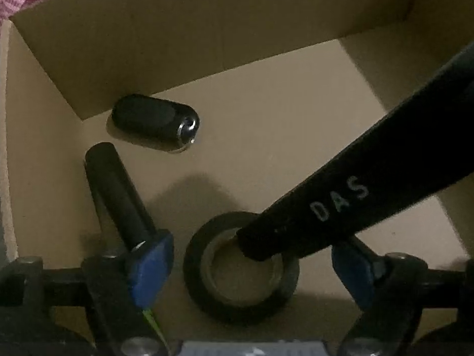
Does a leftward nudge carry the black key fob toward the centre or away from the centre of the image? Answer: away from the centre
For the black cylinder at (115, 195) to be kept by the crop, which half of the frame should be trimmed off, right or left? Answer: right
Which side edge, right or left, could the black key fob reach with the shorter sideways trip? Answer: left
